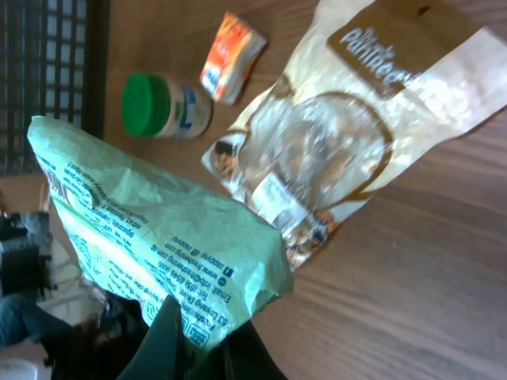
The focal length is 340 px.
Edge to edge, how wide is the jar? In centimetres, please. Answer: Approximately 6cm
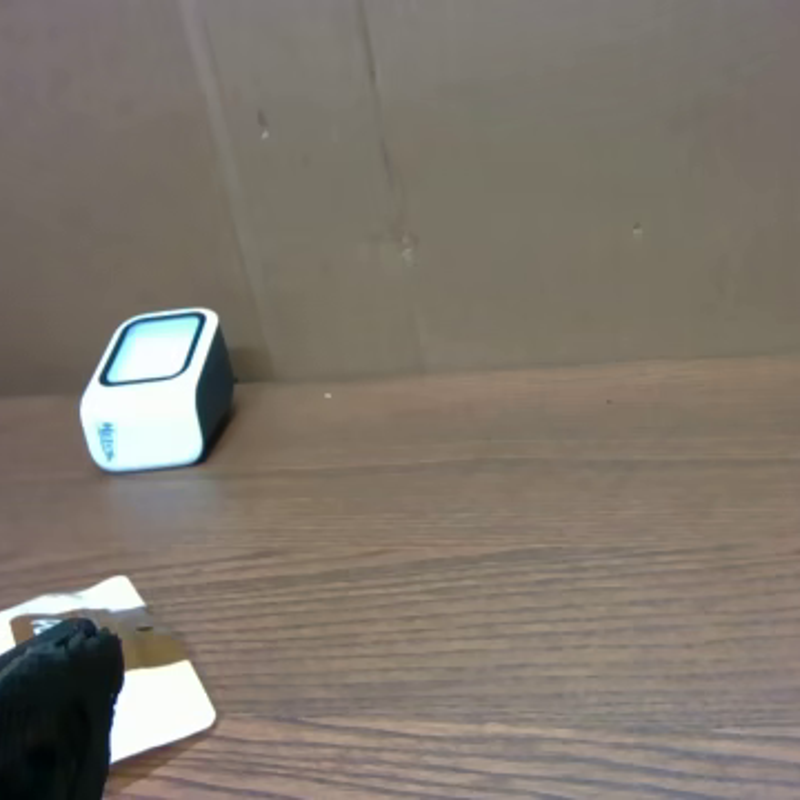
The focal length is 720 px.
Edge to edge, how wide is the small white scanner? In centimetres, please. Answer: Approximately 12cm
